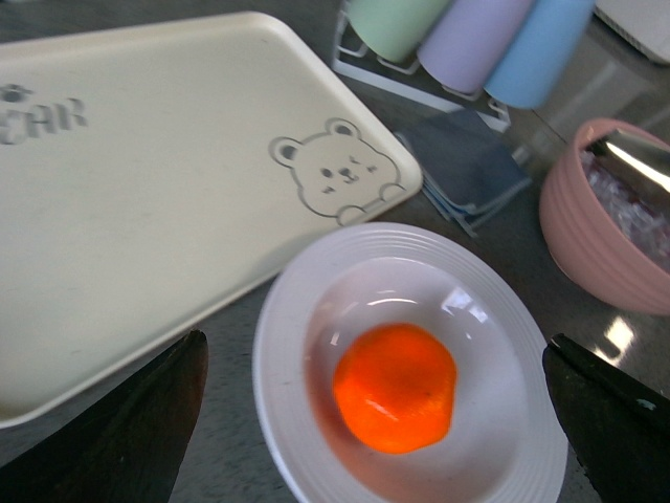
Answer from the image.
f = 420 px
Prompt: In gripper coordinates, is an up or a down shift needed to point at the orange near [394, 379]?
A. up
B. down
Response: B.

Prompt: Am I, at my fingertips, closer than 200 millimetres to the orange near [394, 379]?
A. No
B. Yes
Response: B.

